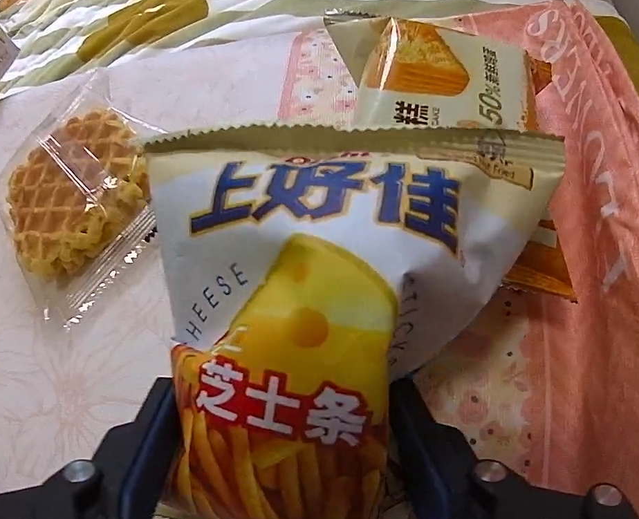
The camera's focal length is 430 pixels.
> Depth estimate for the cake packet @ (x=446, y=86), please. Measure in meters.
Depth: 0.128 m.
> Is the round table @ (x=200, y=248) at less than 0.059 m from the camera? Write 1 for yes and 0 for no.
I don't see any round table in this image.
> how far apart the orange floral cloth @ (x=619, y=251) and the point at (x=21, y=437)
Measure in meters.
approx 0.241 m
